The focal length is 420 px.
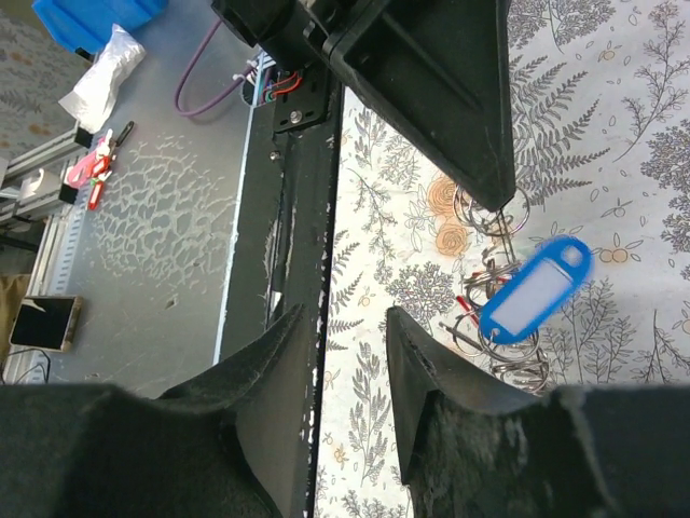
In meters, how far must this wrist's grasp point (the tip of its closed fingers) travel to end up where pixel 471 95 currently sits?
0.09

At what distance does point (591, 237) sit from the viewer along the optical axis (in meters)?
0.29

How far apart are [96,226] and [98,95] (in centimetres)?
24.9

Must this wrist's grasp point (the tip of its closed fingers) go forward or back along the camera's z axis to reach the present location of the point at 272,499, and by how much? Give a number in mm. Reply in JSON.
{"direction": "back", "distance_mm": 68}

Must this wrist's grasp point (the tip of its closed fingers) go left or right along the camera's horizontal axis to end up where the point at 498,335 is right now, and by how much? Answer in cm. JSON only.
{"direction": "right", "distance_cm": 5.3}

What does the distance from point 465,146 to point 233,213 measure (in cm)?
37.4

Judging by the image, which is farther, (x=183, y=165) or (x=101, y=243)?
(x=101, y=243)

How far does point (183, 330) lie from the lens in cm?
47.1

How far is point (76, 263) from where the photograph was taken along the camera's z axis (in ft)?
2.08

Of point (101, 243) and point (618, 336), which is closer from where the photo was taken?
point (618, 336)

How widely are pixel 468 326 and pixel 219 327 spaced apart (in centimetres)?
25.9

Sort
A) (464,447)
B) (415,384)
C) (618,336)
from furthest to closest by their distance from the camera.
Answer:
(618,336)
(415,384)
(464,447)

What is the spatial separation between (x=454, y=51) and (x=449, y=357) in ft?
0.38

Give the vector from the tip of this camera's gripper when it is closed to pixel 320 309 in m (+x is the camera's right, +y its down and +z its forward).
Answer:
(-0.025, 0.023, 0.243)

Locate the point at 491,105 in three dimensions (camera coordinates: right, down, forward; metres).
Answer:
(0.051, -0.057, 0.151)

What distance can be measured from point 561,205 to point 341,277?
19.1 centimetres

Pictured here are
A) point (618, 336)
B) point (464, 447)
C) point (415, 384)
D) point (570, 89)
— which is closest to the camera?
point (464, 447)

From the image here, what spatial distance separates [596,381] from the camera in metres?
0.27

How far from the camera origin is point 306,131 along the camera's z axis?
1.532ft

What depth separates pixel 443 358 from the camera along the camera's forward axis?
9.5 centimetres

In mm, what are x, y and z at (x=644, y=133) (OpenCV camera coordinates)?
(210, -93, 297)

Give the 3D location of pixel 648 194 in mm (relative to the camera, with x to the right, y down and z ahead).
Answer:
(204, -47, 285)

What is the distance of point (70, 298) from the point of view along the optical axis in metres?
0.59

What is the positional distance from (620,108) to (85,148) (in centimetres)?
78.0

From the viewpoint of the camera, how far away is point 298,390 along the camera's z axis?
0.12 meters

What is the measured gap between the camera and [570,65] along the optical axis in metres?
0.34
